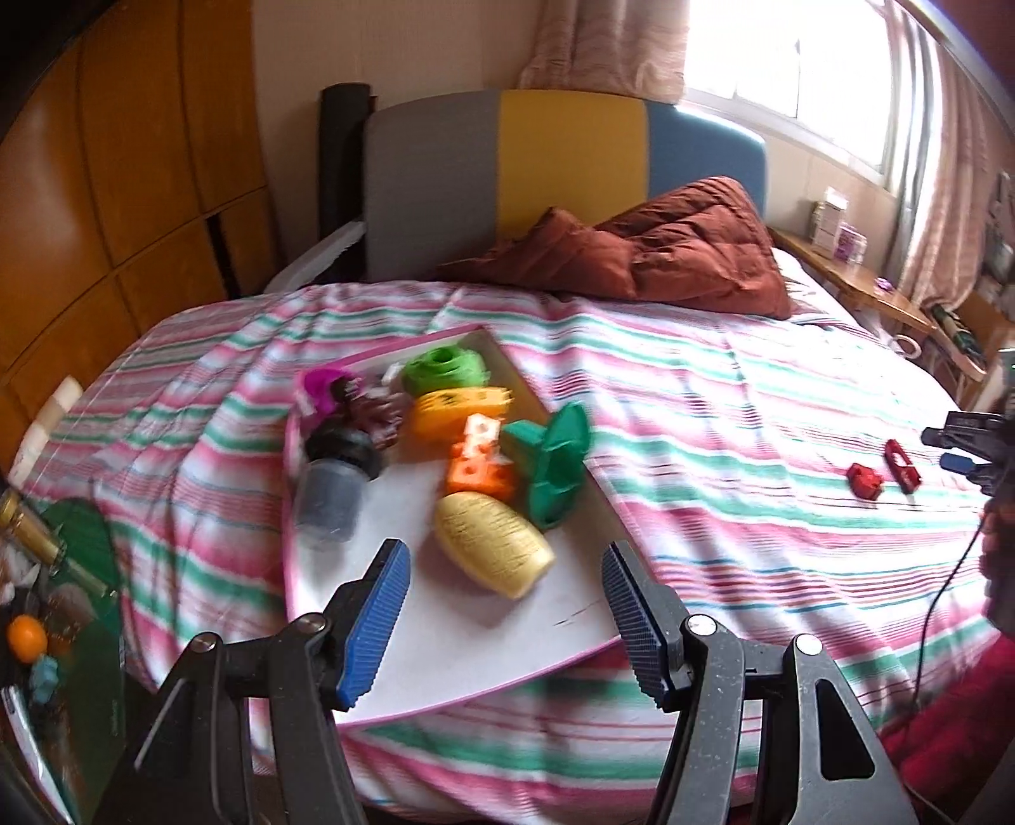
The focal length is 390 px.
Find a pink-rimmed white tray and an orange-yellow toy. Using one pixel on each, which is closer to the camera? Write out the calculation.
Pink-rimmed white tray: at (460, 643), depth ≈ 18.9 cm
Orange-yellow toy: at (438, 416), depth ≈ 27.5 cm
Comparison: 18.9 < 27.5
Closer to the camera: pink-rimmed white tray
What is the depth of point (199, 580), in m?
0.203
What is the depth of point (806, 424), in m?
0.321
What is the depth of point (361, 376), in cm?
33.8
